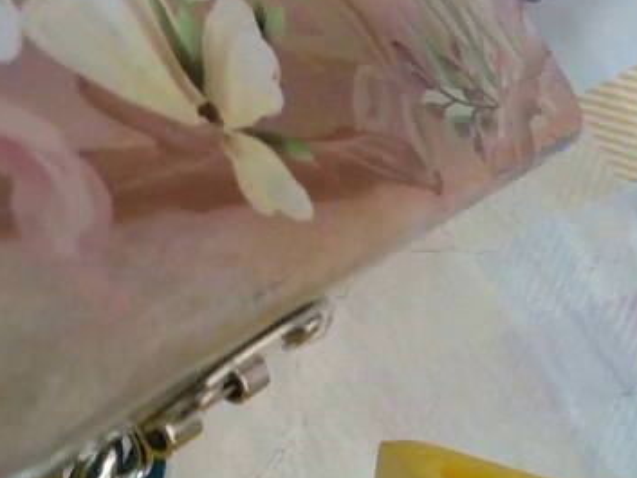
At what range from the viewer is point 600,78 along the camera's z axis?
63.1 cm

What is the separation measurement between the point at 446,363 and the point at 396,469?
0.170m

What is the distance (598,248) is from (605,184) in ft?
0.342

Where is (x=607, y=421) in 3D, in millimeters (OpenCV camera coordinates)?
(131, 83, 350)

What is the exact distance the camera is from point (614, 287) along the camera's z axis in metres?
0.449

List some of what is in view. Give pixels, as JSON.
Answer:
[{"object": "box", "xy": [8, 137]}, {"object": "hasp", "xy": [244, 377]}]

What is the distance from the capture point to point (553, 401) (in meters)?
0.310

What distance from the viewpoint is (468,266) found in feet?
0.978

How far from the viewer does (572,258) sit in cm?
41.1

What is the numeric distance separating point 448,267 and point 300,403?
11.7 centimetres

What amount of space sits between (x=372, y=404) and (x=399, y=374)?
0.021m

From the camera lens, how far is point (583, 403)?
0.336 m

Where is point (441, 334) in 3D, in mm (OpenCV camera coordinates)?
(42, 33, 256)

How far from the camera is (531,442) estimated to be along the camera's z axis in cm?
27.8

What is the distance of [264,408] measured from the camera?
6.72 inches
